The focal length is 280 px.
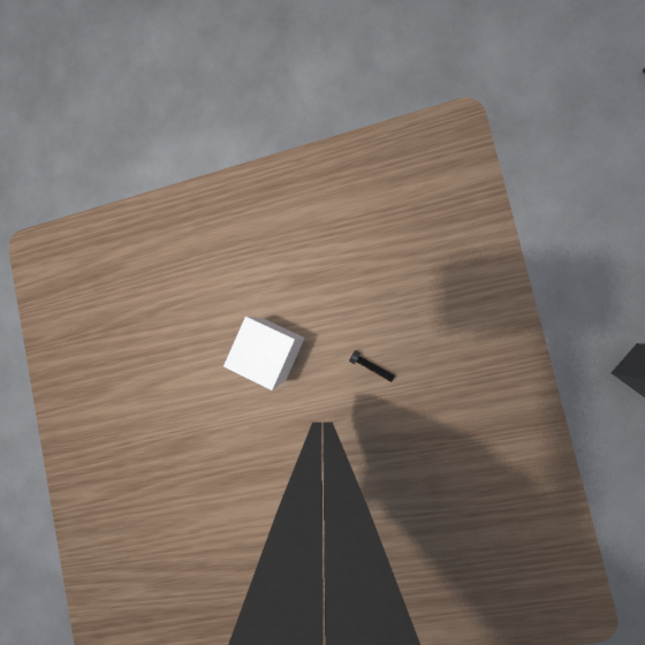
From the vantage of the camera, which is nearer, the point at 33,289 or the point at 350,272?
the point at 350,272

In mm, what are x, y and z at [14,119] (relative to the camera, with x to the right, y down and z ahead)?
(-264, -174, 241)

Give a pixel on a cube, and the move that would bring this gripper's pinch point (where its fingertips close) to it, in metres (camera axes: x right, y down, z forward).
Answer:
(264, 351), offset (-0.036, -0.039, 0.029)

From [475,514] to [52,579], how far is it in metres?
0.331

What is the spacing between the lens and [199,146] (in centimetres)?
22.0

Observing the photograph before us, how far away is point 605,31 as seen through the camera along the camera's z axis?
0.616ft

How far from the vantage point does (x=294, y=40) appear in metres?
0.213

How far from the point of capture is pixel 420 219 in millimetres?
198

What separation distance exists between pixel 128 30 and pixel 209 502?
381 mm

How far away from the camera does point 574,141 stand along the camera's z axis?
18.9 cm

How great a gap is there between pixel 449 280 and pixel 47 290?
31.6 cm

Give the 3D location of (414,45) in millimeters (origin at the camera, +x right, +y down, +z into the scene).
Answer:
(66, -199, 203)

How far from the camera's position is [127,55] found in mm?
230

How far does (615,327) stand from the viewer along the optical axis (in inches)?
7.20

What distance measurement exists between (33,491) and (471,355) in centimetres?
35.8

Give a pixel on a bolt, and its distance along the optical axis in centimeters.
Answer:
[371,366], 19.3 centimeters

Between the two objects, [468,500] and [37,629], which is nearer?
[468,500]

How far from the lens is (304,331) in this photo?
206 mm

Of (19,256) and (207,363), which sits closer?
(207,363)
